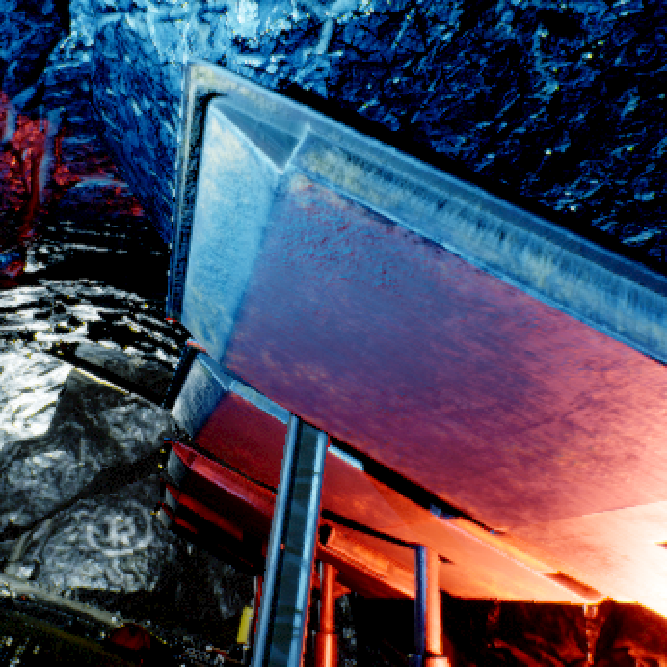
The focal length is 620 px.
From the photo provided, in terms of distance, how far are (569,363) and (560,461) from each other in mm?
625

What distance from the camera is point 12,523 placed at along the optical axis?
1607cm

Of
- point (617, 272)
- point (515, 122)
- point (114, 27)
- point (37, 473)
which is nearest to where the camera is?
point (515, 122)

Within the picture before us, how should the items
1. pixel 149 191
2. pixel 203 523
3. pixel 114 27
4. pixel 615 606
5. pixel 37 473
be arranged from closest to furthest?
pixel 114 27 → pixel 149 191 → pixel 615 606 → pixel 203 523 → pixel 37 473

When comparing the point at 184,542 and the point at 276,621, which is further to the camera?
the point at 184,542

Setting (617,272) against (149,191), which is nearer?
(617,272)

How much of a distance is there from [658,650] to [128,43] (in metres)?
5.95

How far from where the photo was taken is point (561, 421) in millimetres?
2090

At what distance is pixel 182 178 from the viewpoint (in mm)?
2044

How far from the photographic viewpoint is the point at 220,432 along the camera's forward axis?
4.75 m

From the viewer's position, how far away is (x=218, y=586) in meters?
17.2

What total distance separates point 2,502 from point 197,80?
17.5 metres

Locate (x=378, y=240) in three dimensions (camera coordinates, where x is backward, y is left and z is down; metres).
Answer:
(-1.70, -0.11, -0.26)

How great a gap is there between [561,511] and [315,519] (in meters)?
1.08

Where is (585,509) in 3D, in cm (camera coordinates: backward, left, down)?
(-255, -90, 64)

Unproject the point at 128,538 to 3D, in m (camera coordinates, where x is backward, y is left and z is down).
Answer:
(-16.76, 5.78, 5.66)

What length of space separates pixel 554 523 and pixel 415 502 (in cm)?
136

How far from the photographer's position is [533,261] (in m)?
1.68

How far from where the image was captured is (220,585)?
678 inches

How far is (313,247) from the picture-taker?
186cm

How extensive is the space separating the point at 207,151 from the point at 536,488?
1785 mm

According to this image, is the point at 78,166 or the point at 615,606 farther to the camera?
the point at 615,606

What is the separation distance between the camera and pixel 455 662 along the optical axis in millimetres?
8291
